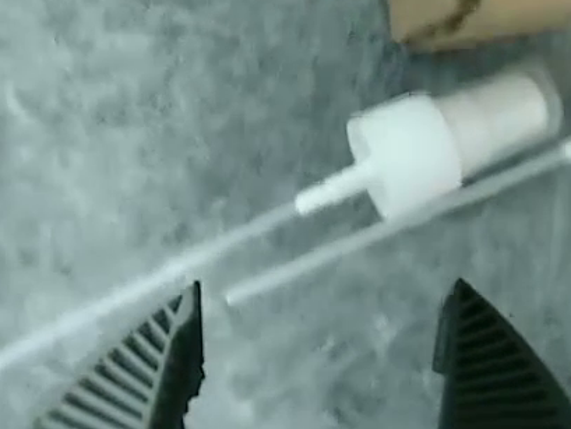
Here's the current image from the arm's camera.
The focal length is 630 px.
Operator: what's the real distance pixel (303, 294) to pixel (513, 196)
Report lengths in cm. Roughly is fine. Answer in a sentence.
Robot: A string stretched from pixel (303, 294) to pixel (513, 196) would measure 6 cm.
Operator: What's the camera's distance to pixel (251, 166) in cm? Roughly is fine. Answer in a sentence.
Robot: From the lens, pixel (251, 166) is about 16 cm away.
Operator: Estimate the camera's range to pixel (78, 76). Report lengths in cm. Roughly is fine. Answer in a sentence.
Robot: Measured from the camera, pixel (78, 76) is 16 cm away.
